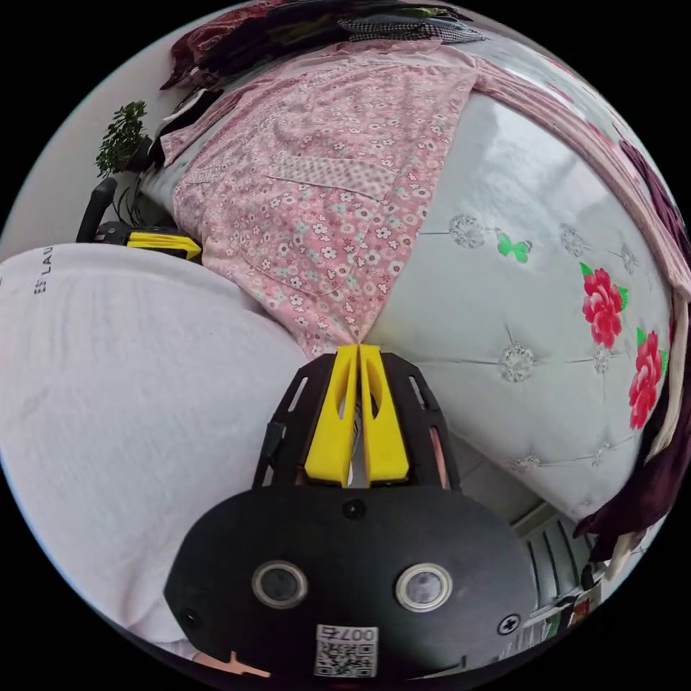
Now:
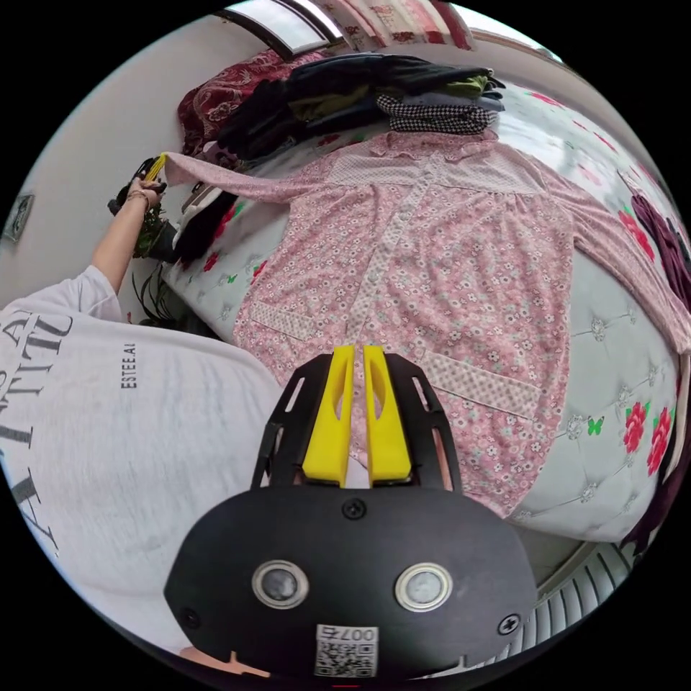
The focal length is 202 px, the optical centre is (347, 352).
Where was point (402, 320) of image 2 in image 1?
[275, 144]
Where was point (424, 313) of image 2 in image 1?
[291, 134]
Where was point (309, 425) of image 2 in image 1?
on the gripper
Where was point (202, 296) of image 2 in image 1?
[163, 182]
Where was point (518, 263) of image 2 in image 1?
[401, 95]
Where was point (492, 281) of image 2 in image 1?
[364, 106]
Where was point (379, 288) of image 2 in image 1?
[267, 128]
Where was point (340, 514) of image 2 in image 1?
on the gripper
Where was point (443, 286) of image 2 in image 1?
[315, 115]
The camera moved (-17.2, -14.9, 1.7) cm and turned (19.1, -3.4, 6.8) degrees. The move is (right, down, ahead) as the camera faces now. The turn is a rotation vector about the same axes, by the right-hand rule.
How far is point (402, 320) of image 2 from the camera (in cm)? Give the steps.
In image 1: (275, 144)
Lens distortion: too large to triangulate
Depth ≈ 23.0 cm
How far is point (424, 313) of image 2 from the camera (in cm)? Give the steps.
In image 1: (291, 134)
Lens distortion: too large to triangulate
Depth ≈ 21.7 cm
